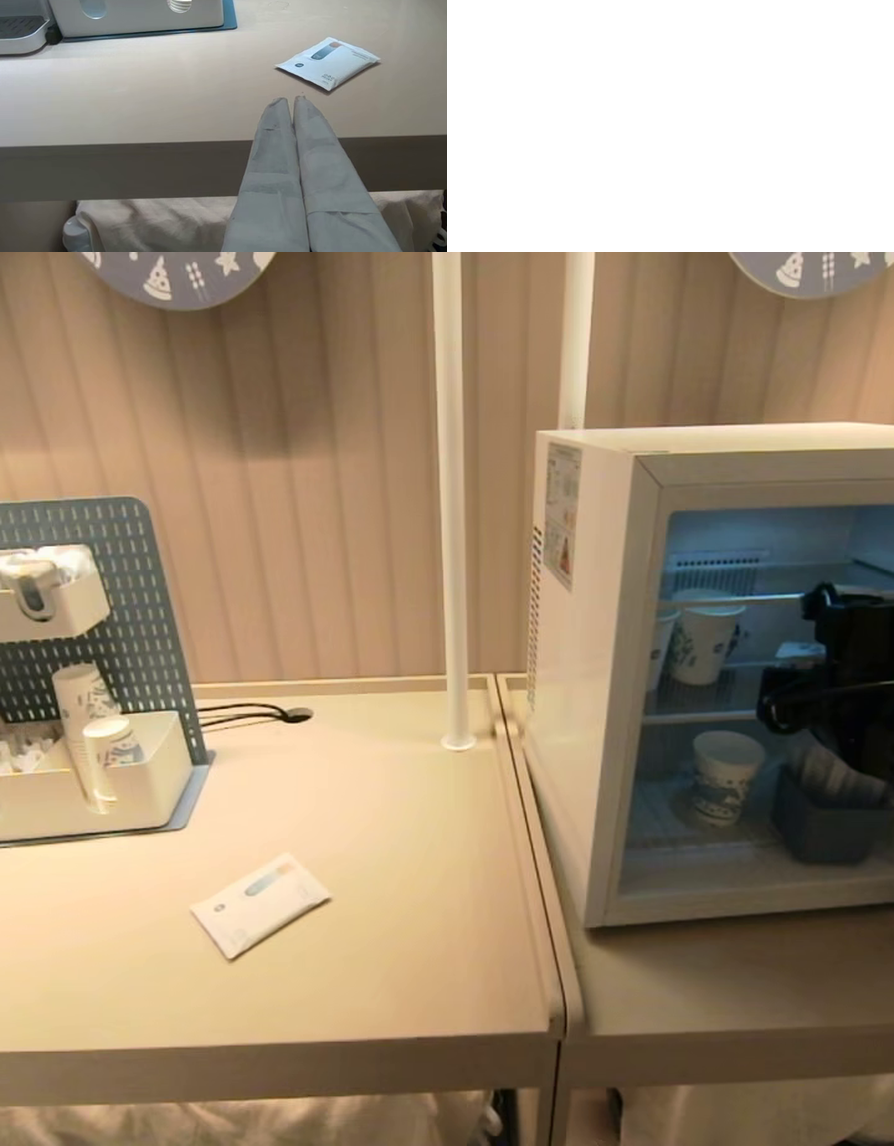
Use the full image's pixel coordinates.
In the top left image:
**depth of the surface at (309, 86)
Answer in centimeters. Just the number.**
50.9

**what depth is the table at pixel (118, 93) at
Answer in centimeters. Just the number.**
53.1

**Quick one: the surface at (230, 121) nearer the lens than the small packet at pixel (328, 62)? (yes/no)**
yes

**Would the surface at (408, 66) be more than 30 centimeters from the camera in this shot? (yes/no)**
yes

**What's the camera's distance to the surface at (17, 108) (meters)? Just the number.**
0.522

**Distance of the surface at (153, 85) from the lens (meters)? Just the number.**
0.540

